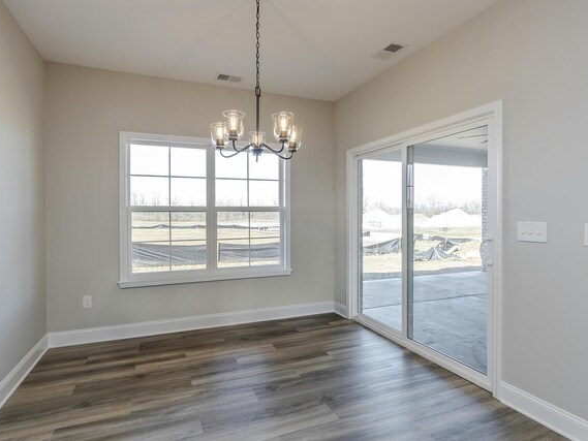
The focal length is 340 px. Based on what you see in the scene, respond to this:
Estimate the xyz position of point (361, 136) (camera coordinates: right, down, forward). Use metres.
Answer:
(0.80, -1.00, 4.05)

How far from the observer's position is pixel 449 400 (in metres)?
2.46

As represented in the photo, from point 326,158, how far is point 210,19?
2318 millimetres

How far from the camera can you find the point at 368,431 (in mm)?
2098

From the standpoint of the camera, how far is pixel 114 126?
353 cm

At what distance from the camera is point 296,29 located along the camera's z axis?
112 inches

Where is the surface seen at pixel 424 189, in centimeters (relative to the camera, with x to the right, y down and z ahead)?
(125, -30, 330)

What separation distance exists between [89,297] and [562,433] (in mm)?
4045

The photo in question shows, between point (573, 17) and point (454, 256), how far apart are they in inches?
71.4

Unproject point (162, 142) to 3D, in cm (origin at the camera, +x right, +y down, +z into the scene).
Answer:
(-148, -89, 375)

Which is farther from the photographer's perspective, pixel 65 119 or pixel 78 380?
pixel 65 119

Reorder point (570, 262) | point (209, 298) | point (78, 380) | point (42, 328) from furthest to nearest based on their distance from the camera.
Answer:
point (209, 298) > point (42, 328) > point (78, 380) > point (570, 262)

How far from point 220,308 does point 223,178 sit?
5.16ft

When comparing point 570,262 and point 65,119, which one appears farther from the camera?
point 65,119

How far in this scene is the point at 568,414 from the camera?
2107 mm

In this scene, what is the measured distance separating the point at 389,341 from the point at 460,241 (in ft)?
4.38

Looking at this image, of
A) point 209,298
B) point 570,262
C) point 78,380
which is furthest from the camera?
point 209,298

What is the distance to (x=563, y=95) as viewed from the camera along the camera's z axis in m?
2.12

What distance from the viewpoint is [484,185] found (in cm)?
271

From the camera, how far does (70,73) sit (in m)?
3.36

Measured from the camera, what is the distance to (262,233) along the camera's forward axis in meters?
4.29

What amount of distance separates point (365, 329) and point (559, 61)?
2986mm

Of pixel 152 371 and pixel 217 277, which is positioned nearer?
pixel 152 371
